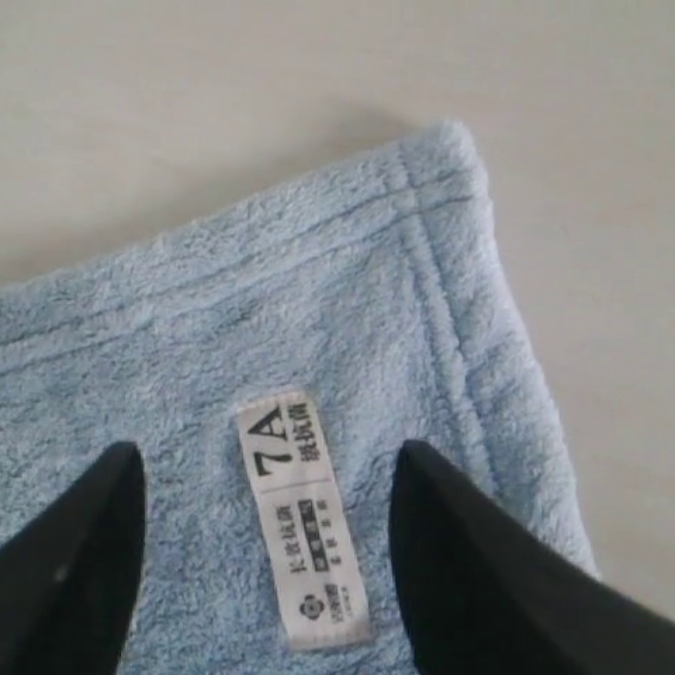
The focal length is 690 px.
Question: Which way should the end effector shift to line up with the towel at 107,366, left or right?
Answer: left

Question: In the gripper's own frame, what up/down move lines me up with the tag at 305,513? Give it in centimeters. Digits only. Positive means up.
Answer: -3

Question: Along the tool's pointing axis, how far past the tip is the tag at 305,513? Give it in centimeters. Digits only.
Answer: 3

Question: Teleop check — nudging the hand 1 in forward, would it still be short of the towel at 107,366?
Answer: Yep.

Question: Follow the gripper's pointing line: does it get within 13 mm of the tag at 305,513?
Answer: Nope.

